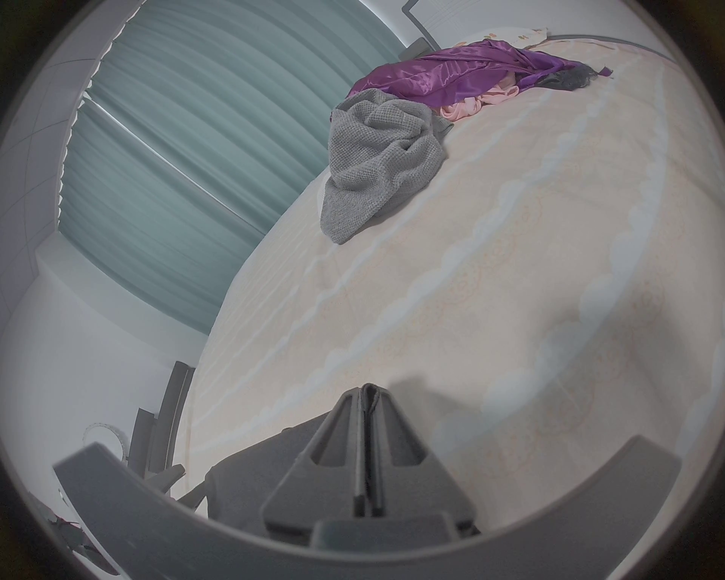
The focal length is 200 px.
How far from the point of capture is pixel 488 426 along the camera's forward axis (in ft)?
0.199

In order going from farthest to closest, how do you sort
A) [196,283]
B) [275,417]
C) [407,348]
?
[196,283] → [275,417] → [407,348]

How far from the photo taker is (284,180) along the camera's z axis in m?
1.210

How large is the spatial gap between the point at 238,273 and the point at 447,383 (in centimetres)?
138.1

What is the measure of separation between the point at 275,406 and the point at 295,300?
0.131 meters

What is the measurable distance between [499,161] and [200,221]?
1.828m

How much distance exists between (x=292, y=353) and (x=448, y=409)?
157 mm

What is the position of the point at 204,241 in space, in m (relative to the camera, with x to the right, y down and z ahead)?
(-1.314, -0.411, 1.330)

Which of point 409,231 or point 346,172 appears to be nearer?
point 409,231

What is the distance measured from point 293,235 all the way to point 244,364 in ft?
1.082

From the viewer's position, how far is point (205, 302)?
1709 mm

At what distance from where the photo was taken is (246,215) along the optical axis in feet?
4.251

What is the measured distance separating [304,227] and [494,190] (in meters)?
0.402

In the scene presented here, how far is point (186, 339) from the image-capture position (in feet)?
5.778

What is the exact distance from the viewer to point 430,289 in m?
0.116

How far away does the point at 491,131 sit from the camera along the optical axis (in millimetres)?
149

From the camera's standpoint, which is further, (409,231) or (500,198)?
(409,231)

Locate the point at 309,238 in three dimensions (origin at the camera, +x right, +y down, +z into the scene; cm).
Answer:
(-9.8, -9.8, 35.2)

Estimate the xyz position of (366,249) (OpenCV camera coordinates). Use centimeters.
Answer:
(0.5, -4.0, 18.8)

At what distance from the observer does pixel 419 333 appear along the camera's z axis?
0.348 ft

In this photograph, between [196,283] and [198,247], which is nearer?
[198,247]

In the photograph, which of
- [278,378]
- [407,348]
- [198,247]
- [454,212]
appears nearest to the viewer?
[407,348]

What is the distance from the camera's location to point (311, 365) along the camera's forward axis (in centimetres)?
15.7
